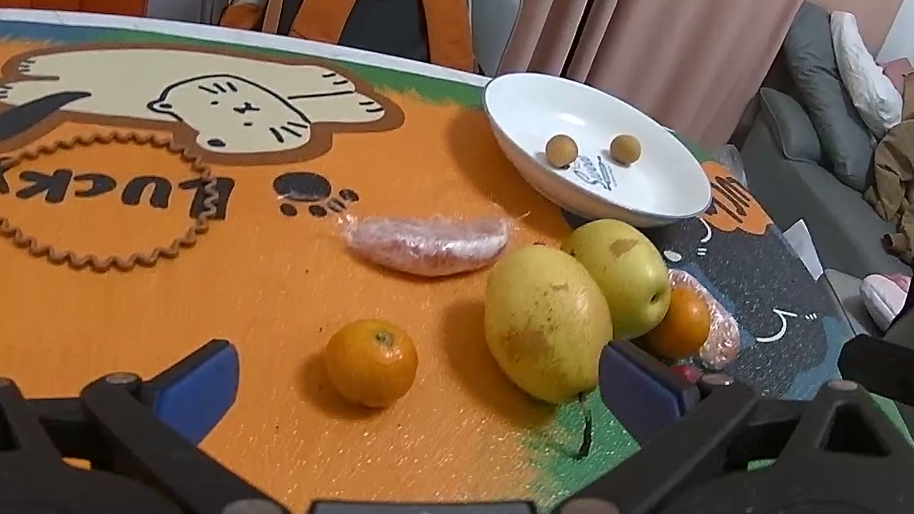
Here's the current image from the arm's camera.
Hooking the green-yellow apple and towing it rightward across the picture would take it which way, toward the centre or away from the centre? away from the centre
Numbering them 1 and 2 from the right in this photo, which gets number 1, the small tangerine @ (371,363) or the yellow pear? the yellow pear
If the picture were reflected across its vertical centre line, is the yellow pear then to the left or right of the small tangerine @ (371,363)? left
Suppose a robot must pull the green-yellow apple, not push it, so it lines up with the image centre. Which side of the green-yellow apple should the gripper hold, right or left? left
